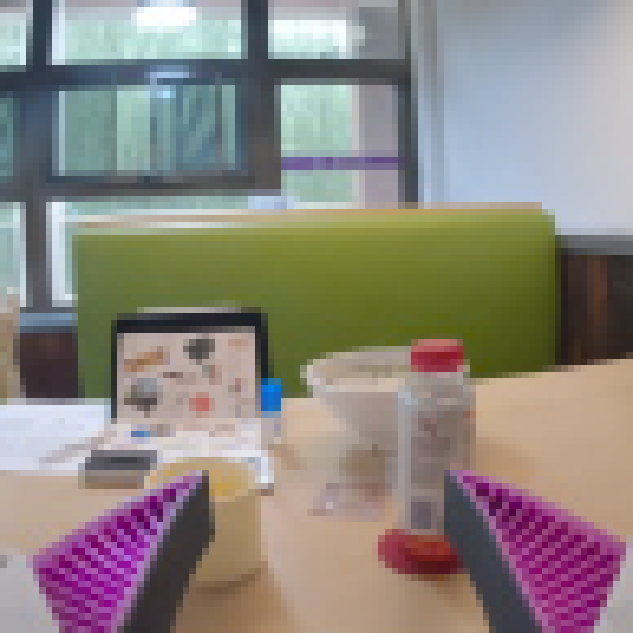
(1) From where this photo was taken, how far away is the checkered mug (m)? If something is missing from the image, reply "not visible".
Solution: not visible
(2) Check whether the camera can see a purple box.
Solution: No
(3) Point 388,120 — depth (m)?
Solution: 3.13 m
(4) What's the distance to point 9,185 from the camera position (m)?
Solution: 2.71 m
(5) Find a red cap. Give the pixel, then the depth in m. If something is missing from the image, reply "not visible".
Solution: 440,355, 0.45 m
(6) is the white cup further away than 0.3 m from cam
If something is missing from the image, reply "not visible".
Solution: Yes
